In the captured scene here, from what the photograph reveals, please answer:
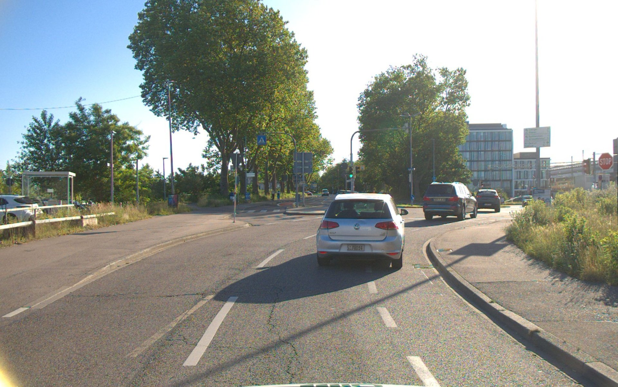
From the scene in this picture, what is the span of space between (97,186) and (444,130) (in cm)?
5422

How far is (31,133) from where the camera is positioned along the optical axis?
30.9 metres

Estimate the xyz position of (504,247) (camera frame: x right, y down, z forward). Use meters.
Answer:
(4.56, 1.30, 12.42)

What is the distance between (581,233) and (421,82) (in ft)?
229

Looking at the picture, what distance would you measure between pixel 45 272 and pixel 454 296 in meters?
7.49

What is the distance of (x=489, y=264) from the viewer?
32.9 ft

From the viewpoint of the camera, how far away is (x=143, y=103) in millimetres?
60766

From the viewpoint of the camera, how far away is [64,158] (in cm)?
3064

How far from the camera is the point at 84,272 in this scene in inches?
393

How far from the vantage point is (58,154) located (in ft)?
96.8

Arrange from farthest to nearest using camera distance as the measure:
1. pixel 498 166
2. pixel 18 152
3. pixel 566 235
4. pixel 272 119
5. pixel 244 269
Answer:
pixel 498 166
pixel 272 119
pixel 18 152
pixel 244 269
pixel 566 235

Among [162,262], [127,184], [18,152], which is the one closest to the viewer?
[162,262]

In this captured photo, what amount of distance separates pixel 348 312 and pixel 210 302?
196cm

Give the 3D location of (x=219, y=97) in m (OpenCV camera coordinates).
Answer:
(-9.34, -8.65, 51.14)

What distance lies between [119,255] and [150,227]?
9.69 m

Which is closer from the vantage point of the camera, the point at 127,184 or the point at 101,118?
the point at 101,118

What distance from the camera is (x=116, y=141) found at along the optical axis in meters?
32.5

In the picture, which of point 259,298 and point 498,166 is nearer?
point 259,298

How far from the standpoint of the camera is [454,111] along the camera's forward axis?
79394 mm

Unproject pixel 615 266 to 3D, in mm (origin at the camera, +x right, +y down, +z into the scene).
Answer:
(4939, 1181, 8513)

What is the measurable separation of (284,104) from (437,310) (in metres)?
60.5

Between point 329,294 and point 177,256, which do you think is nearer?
point 329,294

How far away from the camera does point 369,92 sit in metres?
74.2
